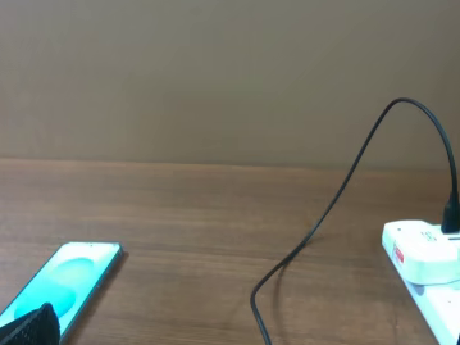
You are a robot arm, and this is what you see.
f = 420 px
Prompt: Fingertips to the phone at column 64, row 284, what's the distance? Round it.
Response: 14 in

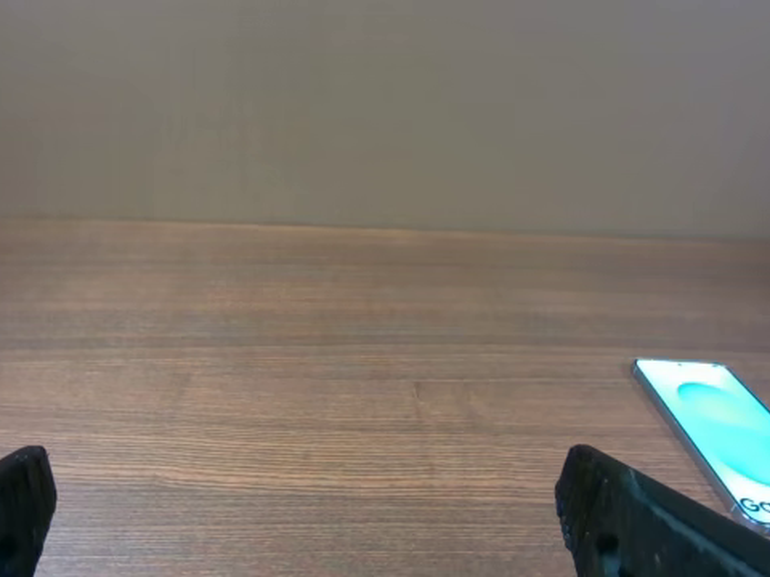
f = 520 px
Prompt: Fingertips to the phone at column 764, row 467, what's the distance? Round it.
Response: 14 in

